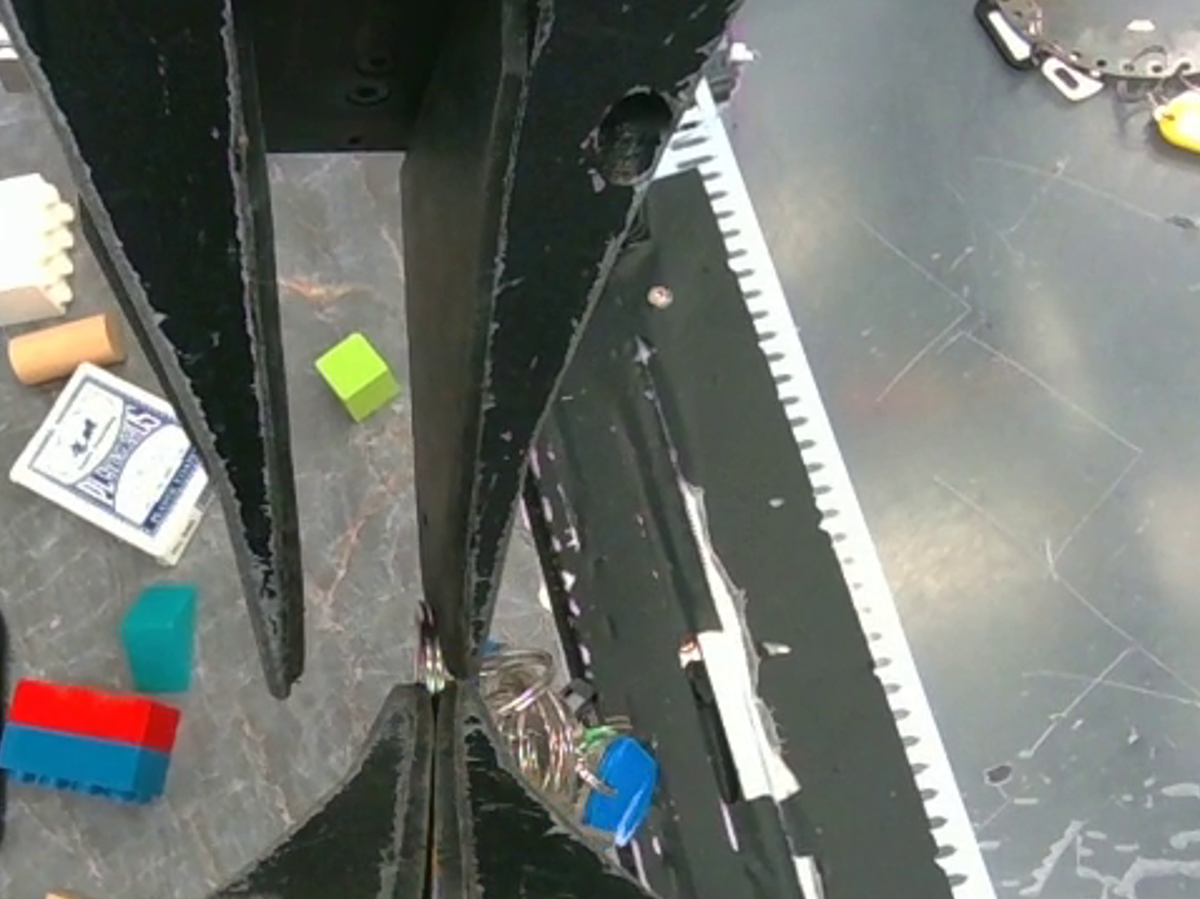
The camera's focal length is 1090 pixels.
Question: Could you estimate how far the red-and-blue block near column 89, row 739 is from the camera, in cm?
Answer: 45.1 cm or so.

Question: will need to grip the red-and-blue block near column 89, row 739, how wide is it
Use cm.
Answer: Roughly 4.2 cm.

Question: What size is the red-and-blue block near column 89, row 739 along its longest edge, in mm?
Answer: It's 69 mm long.

